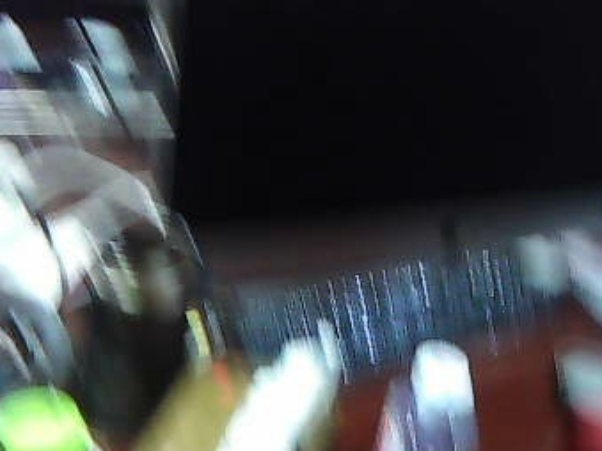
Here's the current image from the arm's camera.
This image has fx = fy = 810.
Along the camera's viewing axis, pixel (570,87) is 825 millimeters out.
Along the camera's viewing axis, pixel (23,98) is 1152 millimeters out.
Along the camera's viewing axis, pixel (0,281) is 790 millimeters out.
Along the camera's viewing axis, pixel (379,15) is 671 millimeters out.
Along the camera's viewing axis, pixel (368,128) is 720 millimeters out.
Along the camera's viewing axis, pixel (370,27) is 672 millimeters out.
